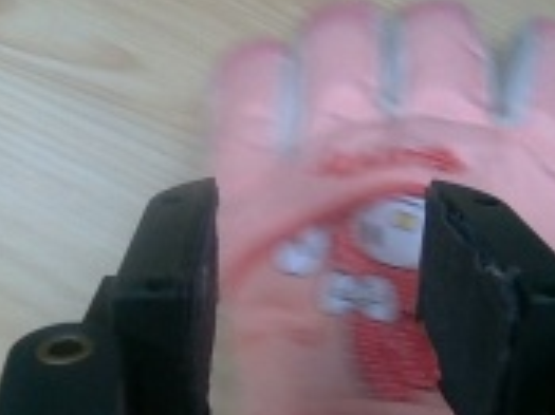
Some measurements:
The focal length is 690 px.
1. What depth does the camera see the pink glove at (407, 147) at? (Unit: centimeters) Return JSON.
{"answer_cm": 15.9}
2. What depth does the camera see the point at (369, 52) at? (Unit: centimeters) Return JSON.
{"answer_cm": 18.4}
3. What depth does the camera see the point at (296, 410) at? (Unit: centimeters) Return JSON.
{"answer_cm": 13.2}
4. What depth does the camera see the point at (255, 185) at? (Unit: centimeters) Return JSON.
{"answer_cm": 16.5}
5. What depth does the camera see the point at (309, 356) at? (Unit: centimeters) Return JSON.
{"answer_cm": 14.2}
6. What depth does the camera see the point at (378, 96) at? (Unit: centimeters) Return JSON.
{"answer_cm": 17.4}
